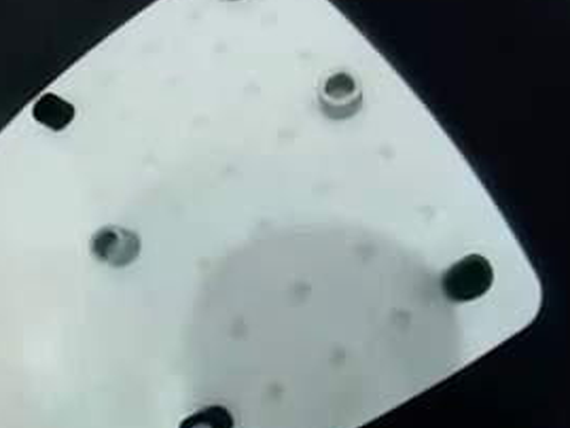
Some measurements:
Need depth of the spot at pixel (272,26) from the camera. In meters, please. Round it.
From the lens, the spot at pixel (272,26) is about 0.14 m away.
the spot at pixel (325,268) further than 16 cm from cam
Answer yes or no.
no
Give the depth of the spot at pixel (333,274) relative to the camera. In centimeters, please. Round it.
Measured from the camera, the spot at pixel (333,274) is 12 cm away.
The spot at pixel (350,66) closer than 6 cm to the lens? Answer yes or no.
no
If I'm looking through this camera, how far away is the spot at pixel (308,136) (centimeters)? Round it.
The range from the camera to the spot at pixel (308,136) is 13 cm.
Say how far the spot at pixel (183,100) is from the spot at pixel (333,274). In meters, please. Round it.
The spot at pixel (183,100) and the spot at pixel (333,274) sit about 0.07 m from each other.
